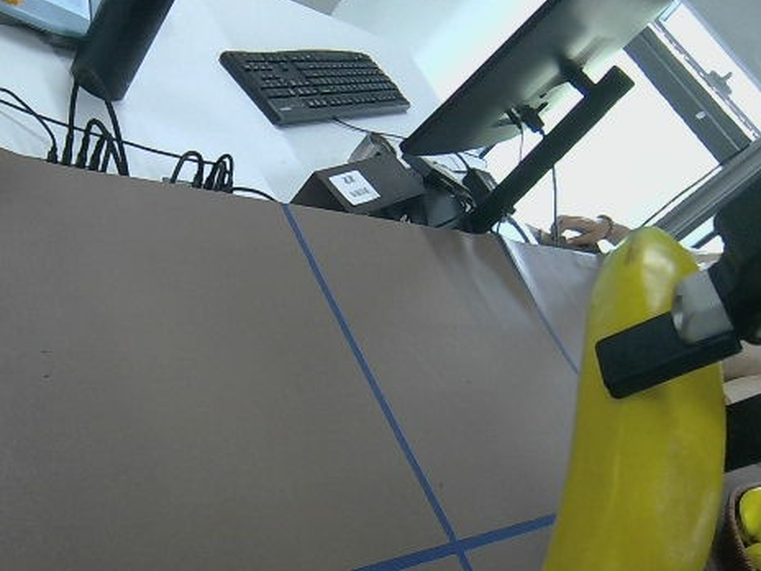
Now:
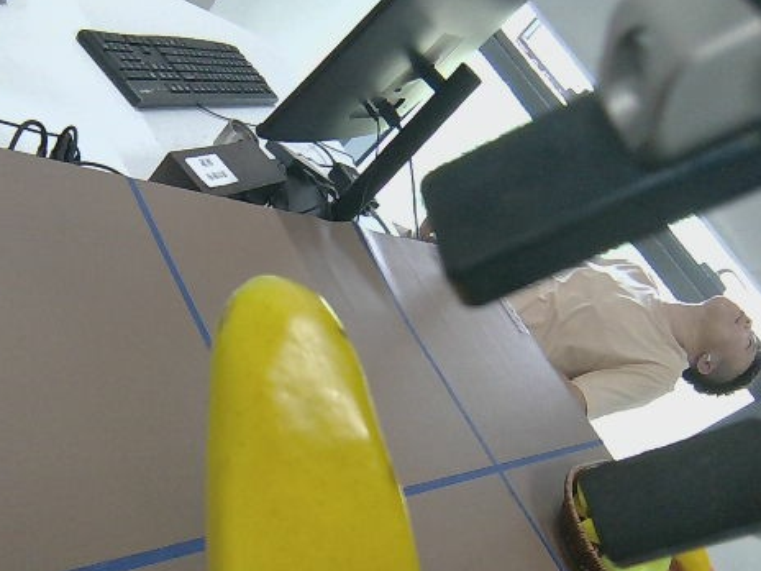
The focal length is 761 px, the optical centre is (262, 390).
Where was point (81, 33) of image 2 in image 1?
[223, 55]
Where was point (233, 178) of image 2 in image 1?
[375, 193]
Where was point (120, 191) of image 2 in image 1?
[275, 217]
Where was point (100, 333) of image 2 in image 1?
[266, 363]
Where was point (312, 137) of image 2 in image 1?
[453, 148]
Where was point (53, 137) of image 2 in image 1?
[208, 164]
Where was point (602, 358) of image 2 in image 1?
[754, 364]
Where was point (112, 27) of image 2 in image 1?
[251, 46]
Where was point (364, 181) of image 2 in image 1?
[504, 190]
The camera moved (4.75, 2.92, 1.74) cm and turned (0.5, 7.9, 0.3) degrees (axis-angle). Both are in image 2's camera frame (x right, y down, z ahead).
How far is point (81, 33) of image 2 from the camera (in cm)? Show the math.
In image 1: (223, 55)
Lens distortion: small
With the camera's turn undone = (223, 55) rotated by (-0.5, -7.9, -0.3) degrees = (115, 58)
Disparity in x = 115 - 81 = 34 px
Pixels from centre = 115 - 262 = -147 px
Depth = (focal length × move right - pixels from centre × move ahead) / disparity = (761 × 4.75 - (-147) × 1.74) / 34 = (3614.75 - (-255.78)) / 34 = 3870.53 / 34 = 113.8 cm
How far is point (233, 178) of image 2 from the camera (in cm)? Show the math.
In image 1: (375, 193)
Lens distortion: small
With the camera's turn undone = (375, 193) rotated by (-0.5, -7.9, -0.3) degrees = (268, 202)
Disparity in x = 268 - 233 = 35 px
Pixels from centre = 268 - 262 = 6 px
Depth = (focal length × move right - pixels from centre × move ahead) / disparity = (761 × 4.75 - 6 × 1.74) / 35 = (3614.75 - 10.44) / 35 = 3604.31 / 35 = 103.0 cm
